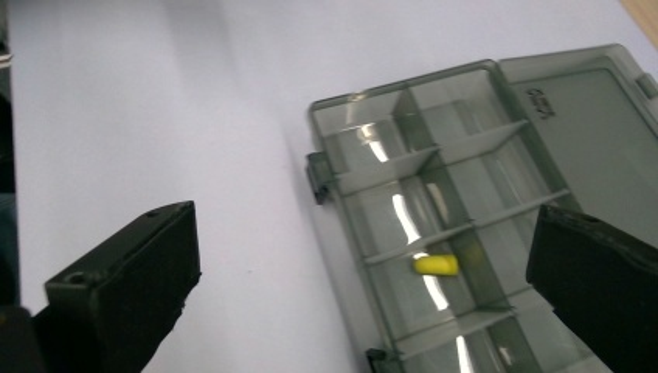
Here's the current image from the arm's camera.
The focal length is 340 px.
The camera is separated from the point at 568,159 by 24 centimetres.
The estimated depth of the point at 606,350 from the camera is 7 centimetres.
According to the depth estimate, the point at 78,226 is 21 centimetres from the camera.
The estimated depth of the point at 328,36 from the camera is 27 centimetres.
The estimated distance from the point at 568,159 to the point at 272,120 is 22 centimetres.
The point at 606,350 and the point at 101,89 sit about 31 centimetres from each other.
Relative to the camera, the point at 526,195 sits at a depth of 23 centimetres.
